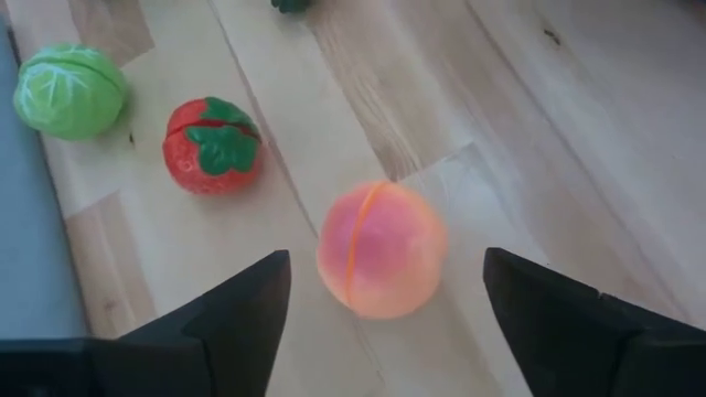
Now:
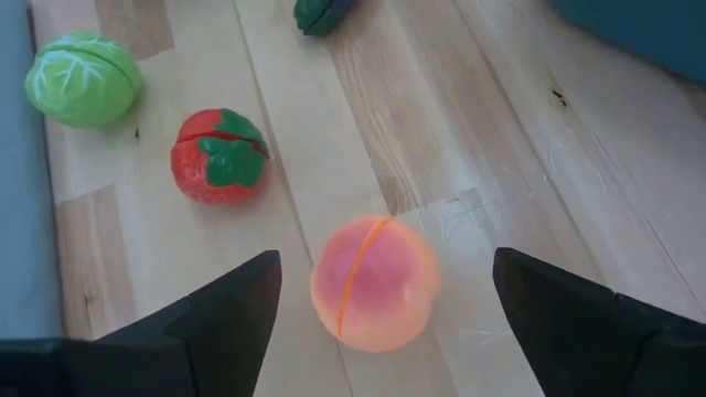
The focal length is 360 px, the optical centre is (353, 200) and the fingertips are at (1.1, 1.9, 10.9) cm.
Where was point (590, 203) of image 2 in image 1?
[596, 141]
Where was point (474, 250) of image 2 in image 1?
[480, 206]
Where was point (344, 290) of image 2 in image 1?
[349, 258]
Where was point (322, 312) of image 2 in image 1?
[330, 284]
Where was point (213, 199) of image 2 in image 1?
[211, 188]
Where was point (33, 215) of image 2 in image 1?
[45, 232]
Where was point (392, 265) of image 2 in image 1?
[395, 230]
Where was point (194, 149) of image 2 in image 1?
[184, 140]
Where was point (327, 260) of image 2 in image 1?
[328, 231]
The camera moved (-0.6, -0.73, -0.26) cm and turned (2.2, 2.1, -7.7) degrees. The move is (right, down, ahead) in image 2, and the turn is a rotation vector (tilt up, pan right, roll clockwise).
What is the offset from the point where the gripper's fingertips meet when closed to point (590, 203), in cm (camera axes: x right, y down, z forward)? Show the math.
In image 1: (596, 141)
Lens distortion: small
With the camera's turn undone = (596, 141) rotated by (-2.2, -2.1, 7.7) degrees = (581, 188)
Disparity in y = 188 - 203 = -15 px
Pixels from centre = 188 - 200 = -12 px
Depth = (focal length × move down - pixels from centre × move ahead) / disparity = (360 × (-0.73) - (-12) × (-0.26)) / (-15) = (-262.8 - 3.12) / (-15) = -265.92 / (-15) = 17.7 cm
Right of the camera ≈ 11.8 cm
Down from the camera ≈ 0.1 cm
From the fingertips = (right, down, depth) - fingertips = (11.8, 0.1, 17.7) - (1.1, 1.9, 10.9) = (10.7, -1.8, 6.8) cm
Between the fingers? no
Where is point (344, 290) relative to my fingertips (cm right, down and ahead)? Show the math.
In image 1: (349, 258)
Lens distortion: small
With the camera's turn undone = (349, 258) rotated by (-2.2, -2.1, 7.7) degrees = (327, 270)
Disparity in y = 270 - 290 = -20 px
Pixels from centre = 270 - 200 = 70 px
Depth = (focal length × move down - pixels from centre × move ahead) / disparity = (360 × (-0.73) - 70 × (-0.26)) / (-20) = (-262.8 - (-18.2)) / (-20) = -244.6 / (-20) = 12.2 cm
Right of the camera = (x - centre x) × depth / focal length = (344 - 353) × 12.2 / 360 = -0.3 cm
Down from the camera = (y - centre y) × depth / focal length = (290 - 200) × 12.2 / 360 = 3.0 cm
From the fingertips = (right, down, depth) - fingertips = (-0.3, 3.0, 12.2) - (1.1, 1.9, 10.9) = (-1.4, 1.1, 1.3) cm
Between the fingers? maybe
